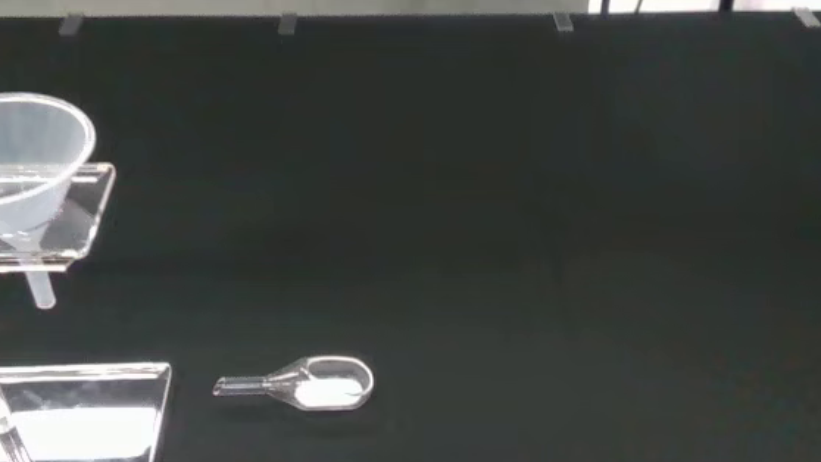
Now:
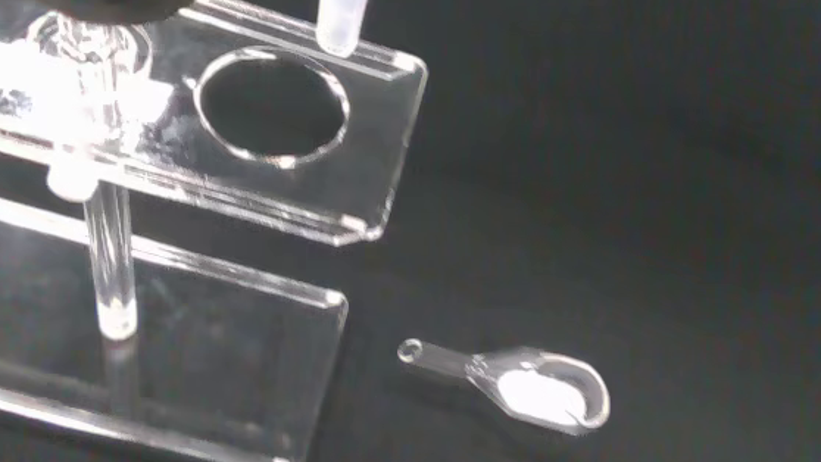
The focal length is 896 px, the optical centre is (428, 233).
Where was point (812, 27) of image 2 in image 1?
[513, 101]
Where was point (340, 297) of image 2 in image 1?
[165, 365]
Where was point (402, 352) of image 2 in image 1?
[215, 389]
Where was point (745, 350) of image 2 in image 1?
[481, 321]
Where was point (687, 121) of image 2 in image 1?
[422, 187]
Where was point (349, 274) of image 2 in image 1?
[173, 351]
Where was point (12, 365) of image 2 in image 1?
out of view
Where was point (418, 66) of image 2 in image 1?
[110, 168]
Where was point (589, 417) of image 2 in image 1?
[363, 393]
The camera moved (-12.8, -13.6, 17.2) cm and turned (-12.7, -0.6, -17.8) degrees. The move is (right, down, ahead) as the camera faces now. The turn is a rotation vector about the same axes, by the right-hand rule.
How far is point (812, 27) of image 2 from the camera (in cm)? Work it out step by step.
Match in image 1: (513, 101)
Lens distortion: small
Corrected for the turn = (513, 101) rotated by (12.7, 0.6, 17.8) degrees = (598, -73)
Disparity in x = 598 - 812 = -214 px
Pixels from centre = 598 - 428 = 170 px
Depth = (focal length · move right - pixels from centre · move ahead) / disparity = (896 · (-12.8) - 170 · 17.2) / (-214) = (-11468.8 - 2924) / (-214) = -14392.8 / (-214) = 67.3 cm
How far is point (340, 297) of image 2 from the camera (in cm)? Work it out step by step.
Match in image 1: (165, 365)
Lens distortion: small
Corrected for the turn = (165, 365) rotated by (12.7, 0.6, 17.8) degrees = (178, 83)
Disparity in y = 83 - 297 = -214 px
Pixels from centre = 83 - 233 = -150 px
Depth = (focal length · move down - pixels from centre · move ahead) / disparity = (896 · (-13.6) - (-150) · 17.2) / (-214) = (-12185.6 - (-2580)) / (-214) = -9605.6 / (-214) = 44.9 cm
